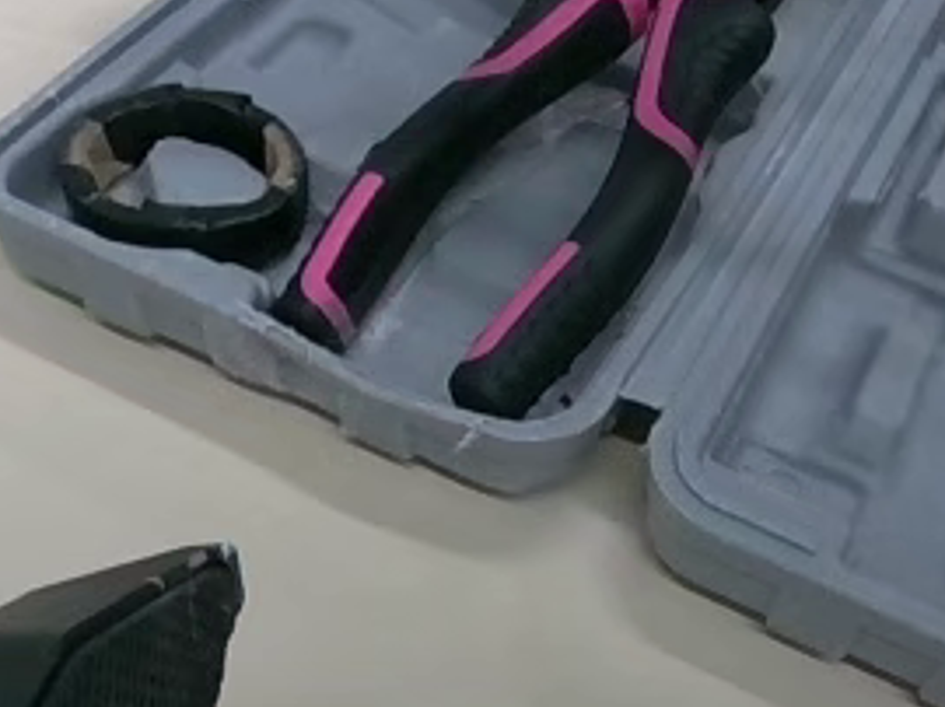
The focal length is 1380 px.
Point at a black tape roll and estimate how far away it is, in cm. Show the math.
Pixel: (243, 236)
Edges: (64, 145), (305, 193)
Apparent span = √((305 - 64)² + (193 - 145)²) = 246 px
True span ≈ 4.5 cm
Distance = focal length · true span / apparent span = 1380 · 4.5 / 246 = 25.2 cm
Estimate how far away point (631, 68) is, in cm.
28.4
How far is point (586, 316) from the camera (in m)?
0.228
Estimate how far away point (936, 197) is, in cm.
26.4
